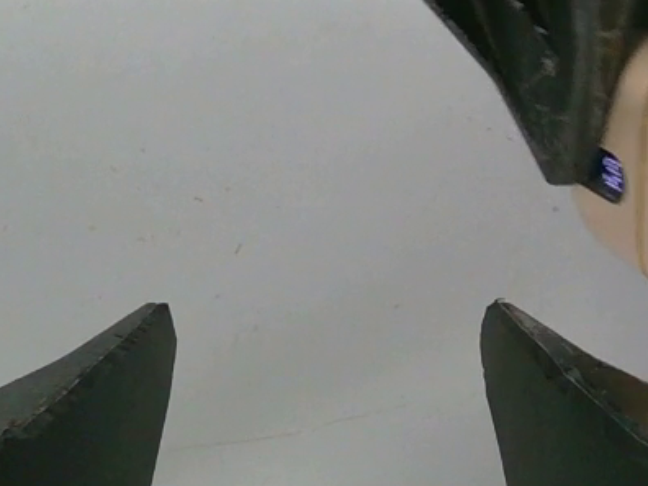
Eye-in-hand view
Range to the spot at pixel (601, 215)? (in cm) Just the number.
15.5
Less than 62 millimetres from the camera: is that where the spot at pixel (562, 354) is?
no
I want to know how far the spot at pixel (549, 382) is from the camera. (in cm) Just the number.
10.3
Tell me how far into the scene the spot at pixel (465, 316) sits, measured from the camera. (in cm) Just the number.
46.2
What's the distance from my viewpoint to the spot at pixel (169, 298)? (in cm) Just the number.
41.8
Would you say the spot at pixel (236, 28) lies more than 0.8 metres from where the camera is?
no
